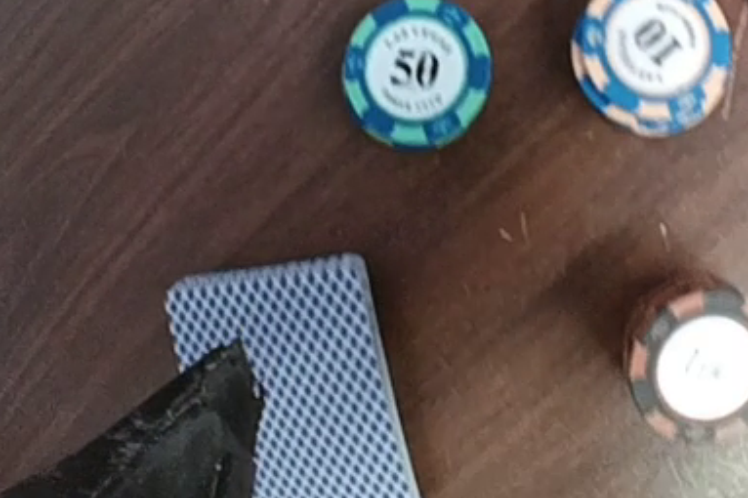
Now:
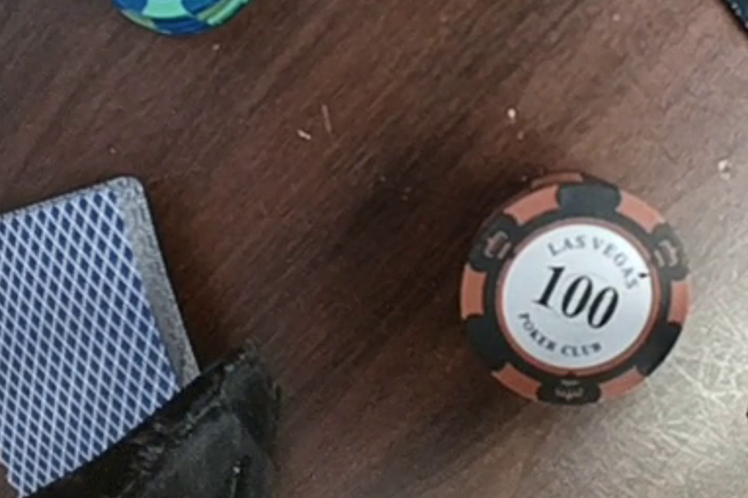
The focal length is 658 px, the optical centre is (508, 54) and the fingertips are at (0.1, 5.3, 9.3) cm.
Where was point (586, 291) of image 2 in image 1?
[714, 366]
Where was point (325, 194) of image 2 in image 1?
[517, 280]
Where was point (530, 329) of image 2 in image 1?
[674, 390]
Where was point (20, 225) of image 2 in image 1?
[260, 285]
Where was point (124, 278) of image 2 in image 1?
[356, 335]
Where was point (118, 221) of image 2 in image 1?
[355, 291]
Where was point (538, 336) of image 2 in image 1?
[678, 395]
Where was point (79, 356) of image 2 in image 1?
[303, 392]
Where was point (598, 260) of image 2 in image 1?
[725, 344]
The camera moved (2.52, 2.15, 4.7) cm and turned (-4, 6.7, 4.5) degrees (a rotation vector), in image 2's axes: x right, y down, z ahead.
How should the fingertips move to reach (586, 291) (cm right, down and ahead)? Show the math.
In image 1: (714, 366)
Lens distortion: too large to triangulate
Depth by eye ≈ 10.6 cm
Right of the camera ≈ 1.3 cm
Down from the camera ≈ 4.0 cm
Offset = (right, down, depth) − fingertips = (1.3, 4.0, 10.6) − (0.1, 5.3, 9.3) = (1.2, -1.3, 1.3) cm
Is that point where the fingertips would close? no
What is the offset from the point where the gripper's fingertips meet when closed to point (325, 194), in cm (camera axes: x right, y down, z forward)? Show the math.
In image 1: (517, 280)
Lens distortion: small
Corrected for the turn = (517, 280) rotated by (4, -6.7, -4.5) degrees = (456, 232)
Disparity in x = 456 − 325 = 131 px
Pixels from centre = 456 − 508 = -52 px
Depth = (focal length × move right − pixels from centre × move ahead) ÷ disparity = (658 × 2.52 − (-52) × 4.7) ÷ 131 = (1658.16 − (-244.4)) ÷ 131 = 1902.56 ÷ 131 = 14.5 cm
Right of the camera ≈ -4.2 cm
Down from the camera ≈ 3.2 cm
Offset = (right, down, depth) − fingertips = (-4.2, 3.2, 14.5) − (0.1, 5.3, 9.3) = (-4.3, -2.1, 5.2) cm
Is that point where the fingertips would close? no
